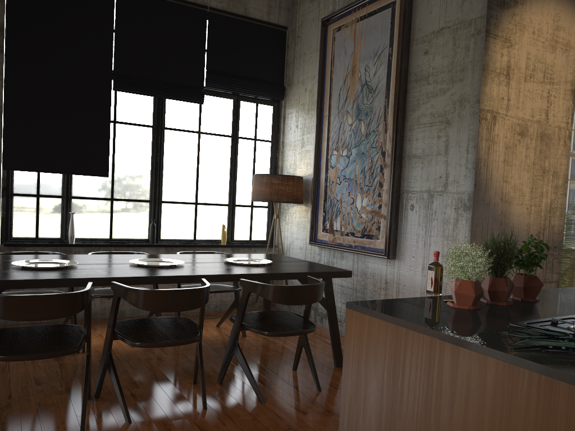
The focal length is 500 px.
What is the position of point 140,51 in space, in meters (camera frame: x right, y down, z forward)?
(-1.97, -2.42, 6.68)

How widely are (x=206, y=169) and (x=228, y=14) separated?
7.44 ft

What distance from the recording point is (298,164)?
746cm

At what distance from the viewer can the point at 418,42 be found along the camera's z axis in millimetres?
5371

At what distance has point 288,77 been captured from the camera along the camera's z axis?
7.78 meters

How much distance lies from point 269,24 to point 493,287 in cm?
649

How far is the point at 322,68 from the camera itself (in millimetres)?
6791

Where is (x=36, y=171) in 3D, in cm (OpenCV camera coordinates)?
(-311, -75, 617)

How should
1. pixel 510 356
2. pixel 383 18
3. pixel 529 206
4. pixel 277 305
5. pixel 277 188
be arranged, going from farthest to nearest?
pixel 277 305 > pixel 277 188 > pixel 383 18 > pixel 529 206 > pixel 510 356

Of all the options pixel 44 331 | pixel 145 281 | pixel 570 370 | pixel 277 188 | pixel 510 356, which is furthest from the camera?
pixel 277 188

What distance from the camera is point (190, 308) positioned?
3.74 metres

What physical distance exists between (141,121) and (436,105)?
3936mm

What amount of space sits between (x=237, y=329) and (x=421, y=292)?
2080 mm

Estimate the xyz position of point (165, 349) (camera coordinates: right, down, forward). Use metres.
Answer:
(-1.34, 1.29, 5.45)

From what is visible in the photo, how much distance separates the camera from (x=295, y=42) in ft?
24.9

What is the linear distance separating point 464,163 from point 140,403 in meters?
3.63

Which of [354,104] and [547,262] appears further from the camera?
[354,104]

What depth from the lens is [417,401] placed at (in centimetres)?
171

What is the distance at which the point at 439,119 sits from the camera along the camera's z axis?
200 inches

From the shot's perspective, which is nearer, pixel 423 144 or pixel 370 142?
pixel 423 144

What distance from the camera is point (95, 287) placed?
260 inches

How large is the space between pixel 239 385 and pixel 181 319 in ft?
2.65

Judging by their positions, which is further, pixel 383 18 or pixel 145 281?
pixel 383 18
